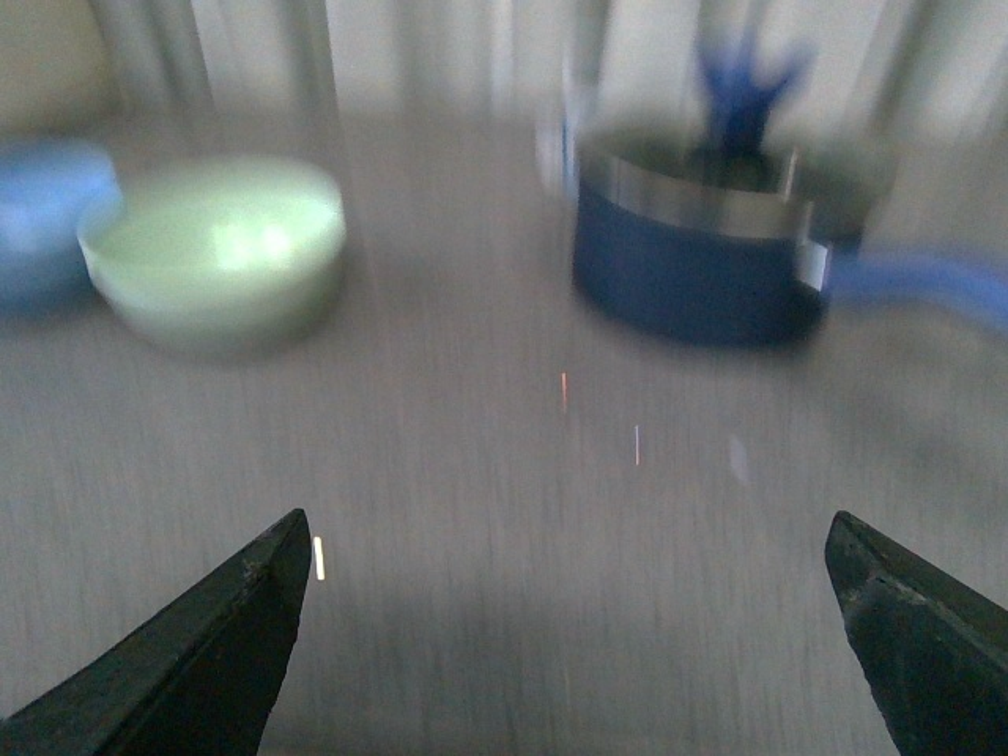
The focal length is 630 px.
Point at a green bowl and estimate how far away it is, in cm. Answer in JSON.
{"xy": [214, 255], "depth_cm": 38.7}
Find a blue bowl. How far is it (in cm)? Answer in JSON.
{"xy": [37, 287], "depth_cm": 35.0}
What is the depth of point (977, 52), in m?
0.650
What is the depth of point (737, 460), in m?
0.280
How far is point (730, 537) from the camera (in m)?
0.249
